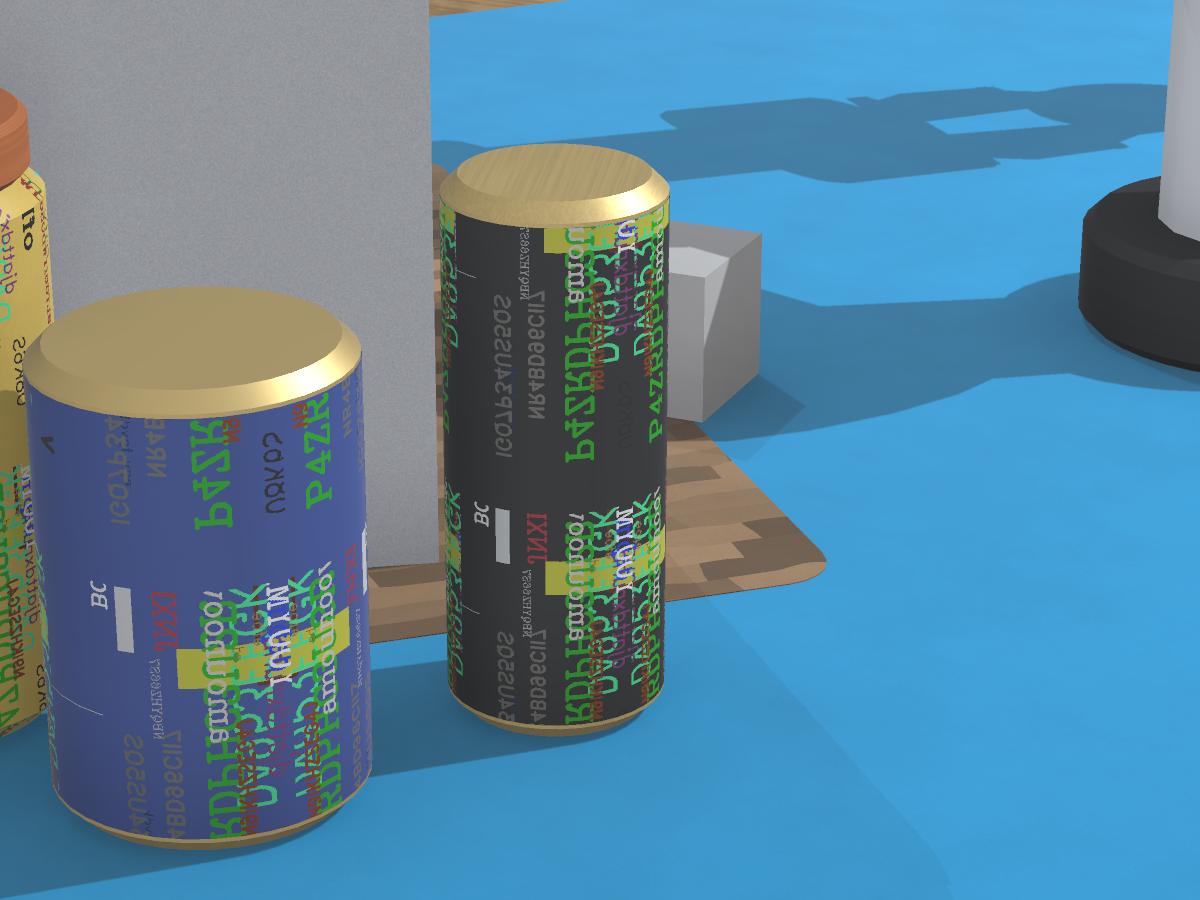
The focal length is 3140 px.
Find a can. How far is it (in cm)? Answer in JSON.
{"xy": [555, 435], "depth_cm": 71.8}
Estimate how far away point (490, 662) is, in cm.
74.5
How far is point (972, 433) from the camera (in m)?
0.93
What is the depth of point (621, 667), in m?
0.75
